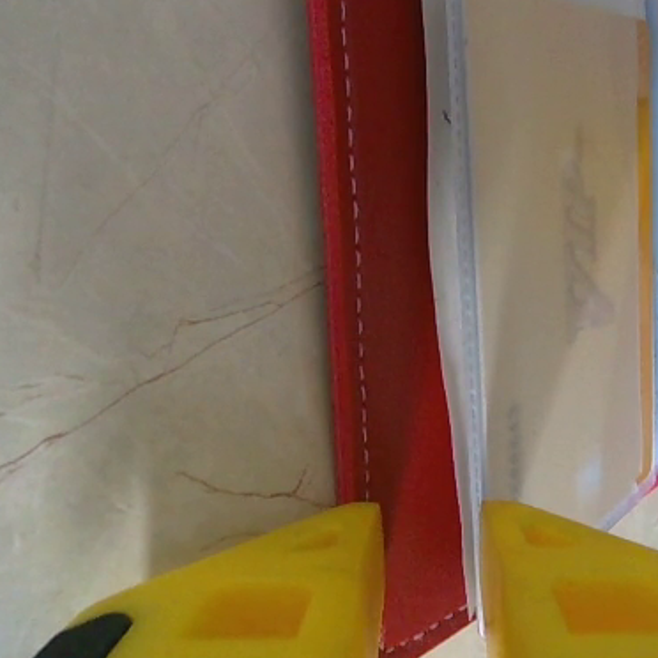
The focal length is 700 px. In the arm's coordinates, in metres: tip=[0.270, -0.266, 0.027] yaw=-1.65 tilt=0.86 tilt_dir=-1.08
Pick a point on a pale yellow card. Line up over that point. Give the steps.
Pale yellow card: pixel (549, 61)
Where the gripper would land: (415, 533)
Gap right in the image ~ 0.018 m
Gap up in the image ~ 0.065 m
Image right, in the arm's axes = (cos(yaw), sin(yaw)) = (cos(-1.65), sin(-1.65)) = (-0.079, -0.997)
Image up, in the arm's axes = (-sin(yaw), cos(yaw)) = (0.997, -0.079)
Move = gap right * image right + gap up * image up = 0.018 * (-0.079, -0.997) + 0.065 * (0.997, -0.079) = (0.063, -0.023) m
Target = tip + move = (0.270, -0.266) + (0.063, -0.023) = (0.333, -0.289) m
Distance to move = sqrt(0.063**2 + (-0.023)**2) = 0.067 m
Already lined up (within 0.02 m)? 0.067 >= 0.02, so no
